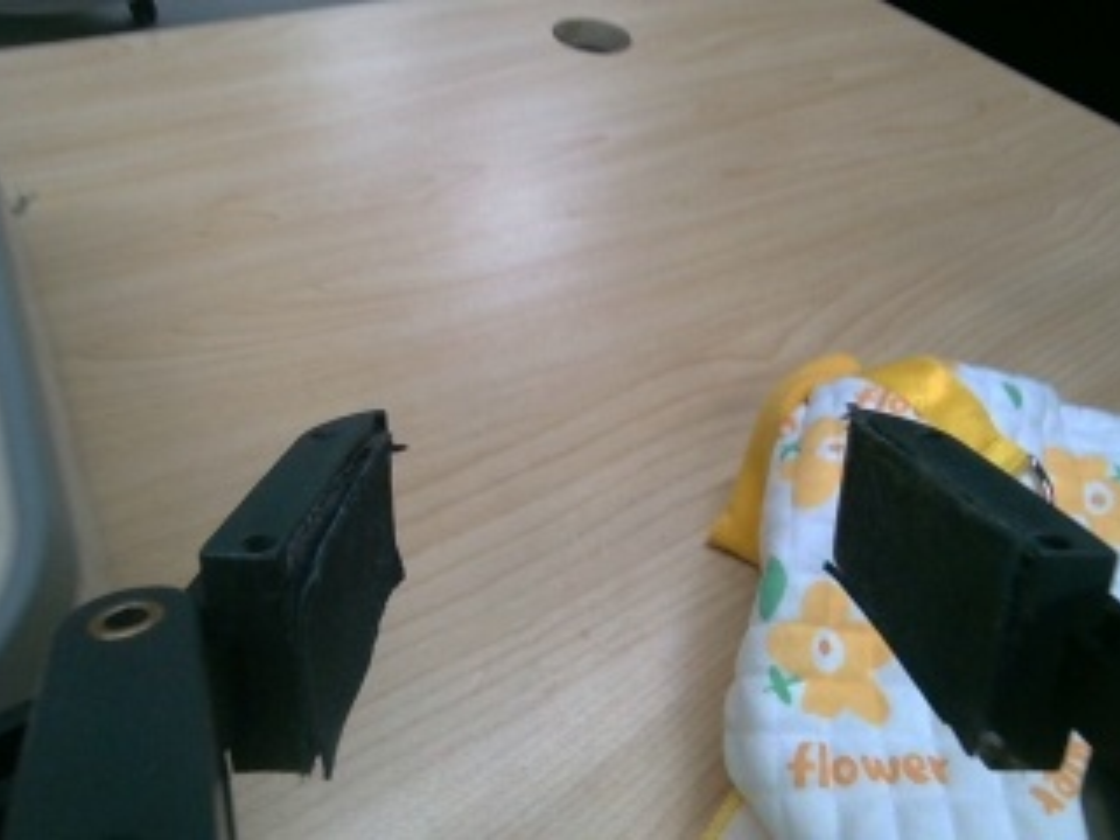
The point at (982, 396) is 2.3 inches above the tabletop.
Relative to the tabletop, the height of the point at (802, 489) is 2.1 inches.
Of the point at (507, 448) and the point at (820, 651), the point at (820, 651) is higher.
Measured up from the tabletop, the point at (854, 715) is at 1.6 inches.
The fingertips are 4.2 inches off the tabletop.
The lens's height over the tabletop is 7.8 inches.
